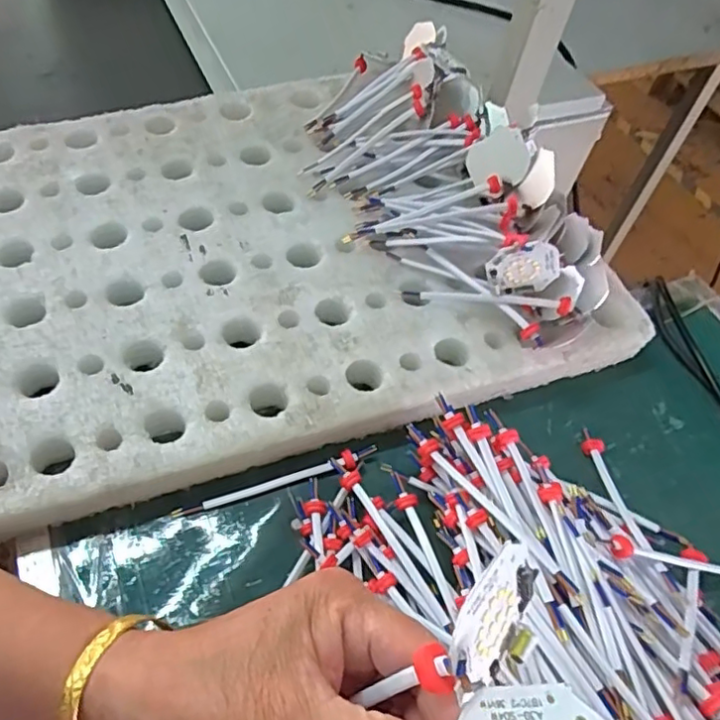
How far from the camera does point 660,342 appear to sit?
0.525 m

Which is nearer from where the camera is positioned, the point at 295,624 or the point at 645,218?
the point at 295,624

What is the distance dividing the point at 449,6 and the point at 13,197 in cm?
62.9

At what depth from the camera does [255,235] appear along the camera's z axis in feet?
1.589

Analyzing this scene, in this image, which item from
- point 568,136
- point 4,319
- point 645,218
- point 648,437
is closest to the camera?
point 4,319

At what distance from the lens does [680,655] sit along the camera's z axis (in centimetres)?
31.9

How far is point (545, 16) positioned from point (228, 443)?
48.2 cm

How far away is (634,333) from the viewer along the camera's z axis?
485 mm

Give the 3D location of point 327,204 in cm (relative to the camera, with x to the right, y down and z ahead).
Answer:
(-3.1, -13.0, 52.4)

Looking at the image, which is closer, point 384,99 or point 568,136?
point 384,99

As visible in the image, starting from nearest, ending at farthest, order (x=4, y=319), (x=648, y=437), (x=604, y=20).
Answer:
(x=4, y=319) < (x=648, y=437) < (x=604, y=20)

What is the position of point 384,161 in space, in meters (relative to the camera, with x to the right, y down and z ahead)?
(0.017, -0.170, 0.544)

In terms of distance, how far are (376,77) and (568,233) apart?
0.793 feet

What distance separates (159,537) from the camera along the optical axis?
361mm

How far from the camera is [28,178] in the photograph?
1.594 feet

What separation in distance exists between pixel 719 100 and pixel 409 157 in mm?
2269

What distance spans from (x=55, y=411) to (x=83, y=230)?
0.556 feet

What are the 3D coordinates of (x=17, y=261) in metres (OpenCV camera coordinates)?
(-0.259, -0.074, 0.433)

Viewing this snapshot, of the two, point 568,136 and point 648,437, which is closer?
point 648,437

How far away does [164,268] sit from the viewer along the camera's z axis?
17.66 inches

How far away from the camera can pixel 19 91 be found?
0.720 m

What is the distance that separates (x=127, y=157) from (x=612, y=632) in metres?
0.499

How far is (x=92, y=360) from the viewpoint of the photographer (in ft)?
1.277
